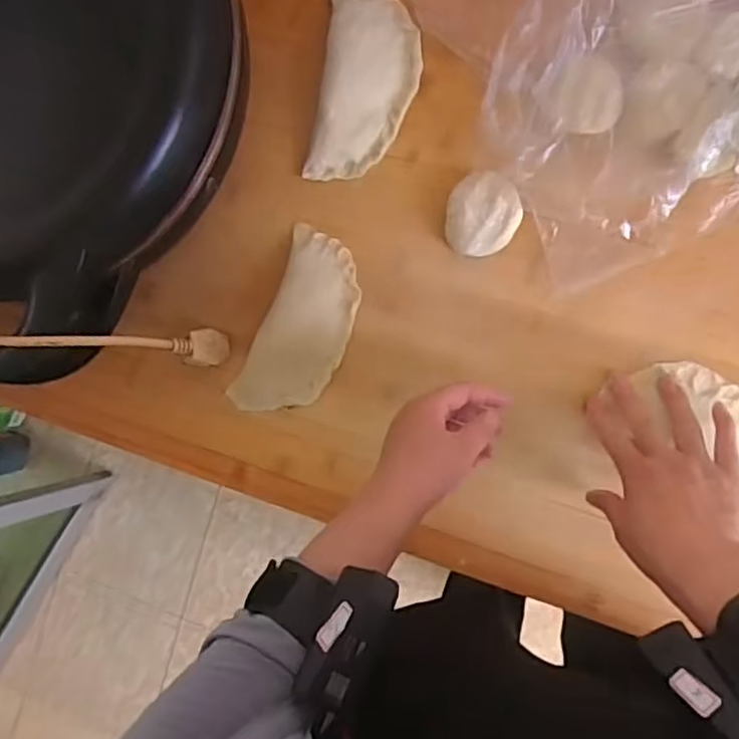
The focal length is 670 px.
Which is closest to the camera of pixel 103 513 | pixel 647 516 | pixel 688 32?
pixel 647 516

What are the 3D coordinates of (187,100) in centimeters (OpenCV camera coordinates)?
(-13.6, -20.0, 49.9)

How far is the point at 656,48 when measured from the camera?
510mm

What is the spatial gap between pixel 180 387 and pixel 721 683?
18.87 inches

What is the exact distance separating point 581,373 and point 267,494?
294 millimetres

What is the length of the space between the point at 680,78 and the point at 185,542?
1.245 metres

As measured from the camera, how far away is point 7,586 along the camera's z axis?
145.1cm

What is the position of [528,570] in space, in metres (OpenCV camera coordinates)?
(0.133, 0.168, 0.560)

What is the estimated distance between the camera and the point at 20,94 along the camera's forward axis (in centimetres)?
53.4

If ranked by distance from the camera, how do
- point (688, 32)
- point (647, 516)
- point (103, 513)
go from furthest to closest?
point (103, 513) → point (688, 32) → point (647, 516)

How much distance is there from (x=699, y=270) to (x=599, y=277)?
7.6cm

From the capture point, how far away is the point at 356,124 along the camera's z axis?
1.874 feet

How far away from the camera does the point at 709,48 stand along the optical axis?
502 millimetres

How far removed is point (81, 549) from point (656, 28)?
1355 millimetres

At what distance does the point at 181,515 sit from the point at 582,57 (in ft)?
4.048

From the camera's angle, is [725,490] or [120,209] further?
[120,209]

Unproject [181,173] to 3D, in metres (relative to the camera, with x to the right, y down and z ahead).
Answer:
(-0.143, -0.150, 0.510)

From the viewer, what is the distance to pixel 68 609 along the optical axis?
1.405 m

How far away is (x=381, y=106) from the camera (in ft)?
1.879

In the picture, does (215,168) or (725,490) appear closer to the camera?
(725,490)

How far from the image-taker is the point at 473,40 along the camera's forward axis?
552 millimetres

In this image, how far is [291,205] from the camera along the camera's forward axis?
0.595 meters
